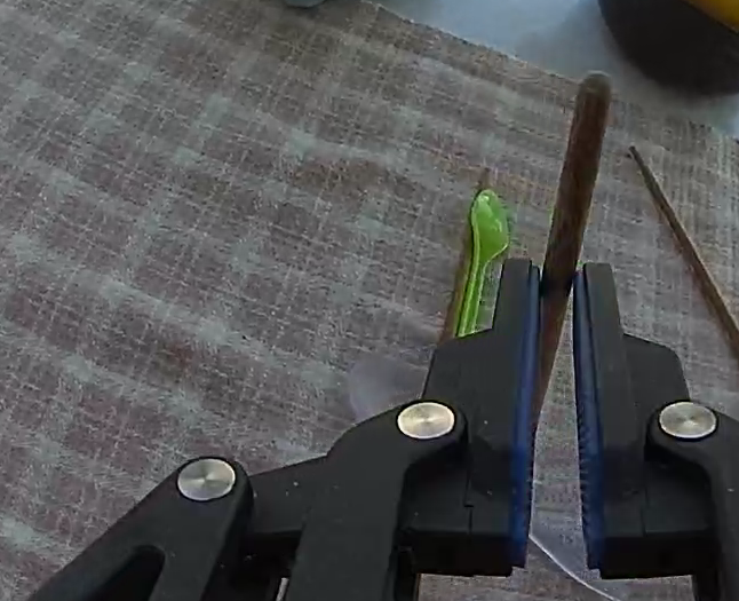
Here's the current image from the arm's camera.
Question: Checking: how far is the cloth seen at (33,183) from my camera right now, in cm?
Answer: 31.6

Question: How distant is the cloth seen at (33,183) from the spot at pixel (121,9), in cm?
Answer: 12.2

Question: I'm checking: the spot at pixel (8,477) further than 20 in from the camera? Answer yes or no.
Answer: no

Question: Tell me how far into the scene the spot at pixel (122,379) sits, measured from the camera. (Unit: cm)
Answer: 29.1

